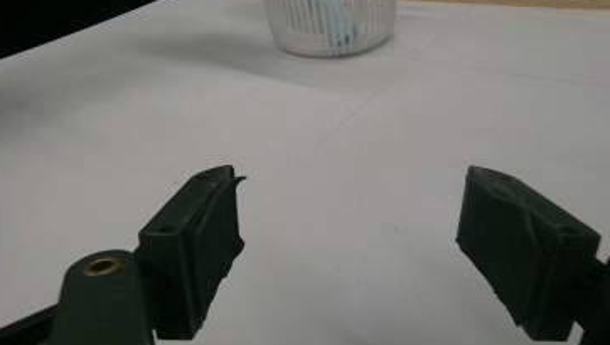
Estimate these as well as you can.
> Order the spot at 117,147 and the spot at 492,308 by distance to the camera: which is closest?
The spot at 492,308 is closer.
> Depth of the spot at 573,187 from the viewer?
About 173 mm from the camera.
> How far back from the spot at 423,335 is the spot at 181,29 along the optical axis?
350 mm farther.
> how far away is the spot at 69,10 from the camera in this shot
665 mm.
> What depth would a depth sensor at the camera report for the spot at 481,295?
About 140 mm from the camera.
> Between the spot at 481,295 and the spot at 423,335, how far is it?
The distance is about 29 mm.
